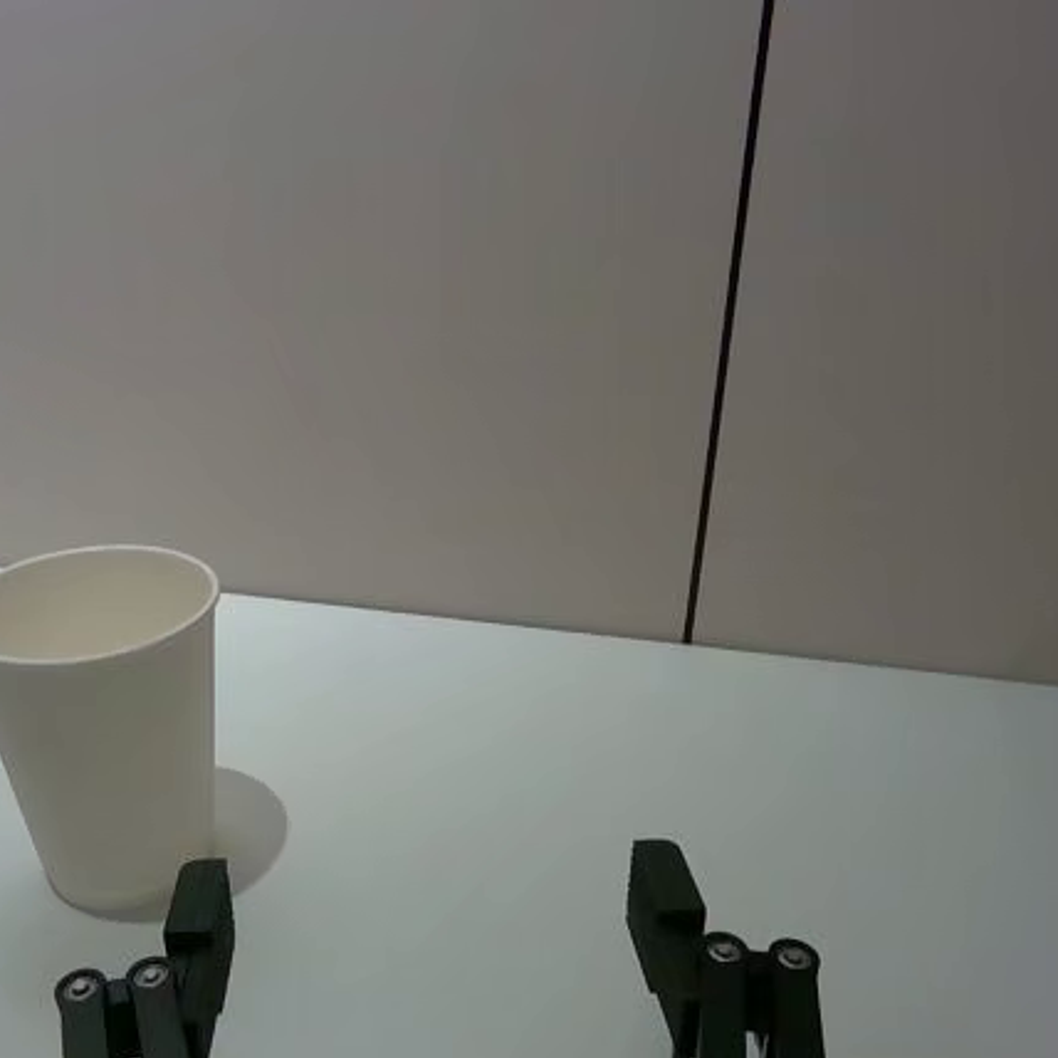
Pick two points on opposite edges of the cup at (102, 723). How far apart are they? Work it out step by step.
True size ≈ 7.1 cm
Edge pixels: (5, 764), (210, 679)
Size in the image = sqrt((210 - 5)^2 + (764 - 679)^2) = 222 px
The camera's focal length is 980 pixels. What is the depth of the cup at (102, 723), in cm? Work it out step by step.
Distance = focal length * true size / size in the image = 980 * 7.1 / 222 = 31.3 cm
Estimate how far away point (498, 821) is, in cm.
38.4
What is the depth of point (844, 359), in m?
0.42
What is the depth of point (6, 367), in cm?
54.1
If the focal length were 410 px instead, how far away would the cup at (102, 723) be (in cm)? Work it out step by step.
Distance = focal length * true size / size in the image = 410 * 7.1 / 222 = 13.1 cm
